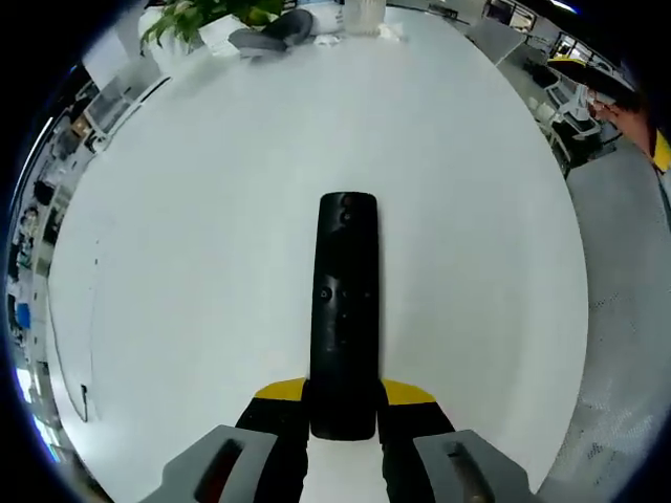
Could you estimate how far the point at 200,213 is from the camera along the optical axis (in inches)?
6.10

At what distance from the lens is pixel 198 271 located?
0.468 ft

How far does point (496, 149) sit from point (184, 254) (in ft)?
1.026

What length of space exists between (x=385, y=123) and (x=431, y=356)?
19.9cm

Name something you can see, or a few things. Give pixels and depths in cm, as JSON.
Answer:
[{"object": "black remote control", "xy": [346, 315], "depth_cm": 11.1}]

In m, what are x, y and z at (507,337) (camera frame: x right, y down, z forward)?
(0.118, 0.050, 0.126)

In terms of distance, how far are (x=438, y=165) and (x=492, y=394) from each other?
186 millimetres

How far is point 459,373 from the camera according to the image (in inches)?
4.81

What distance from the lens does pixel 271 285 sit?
13.9 cm

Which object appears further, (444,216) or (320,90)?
(320,90)

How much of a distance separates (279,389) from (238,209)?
0.436 feet

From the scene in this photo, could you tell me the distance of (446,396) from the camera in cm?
11.9

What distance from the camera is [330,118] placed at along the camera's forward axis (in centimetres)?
17.6

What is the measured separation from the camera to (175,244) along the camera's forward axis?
14.9cm

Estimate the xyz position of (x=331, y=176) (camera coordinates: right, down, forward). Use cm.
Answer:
(-1.2, -7.1, 15.8)

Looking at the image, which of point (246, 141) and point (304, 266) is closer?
point (304, 266)

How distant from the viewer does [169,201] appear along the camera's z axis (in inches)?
6.33

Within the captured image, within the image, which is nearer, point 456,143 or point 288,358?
point 288,358
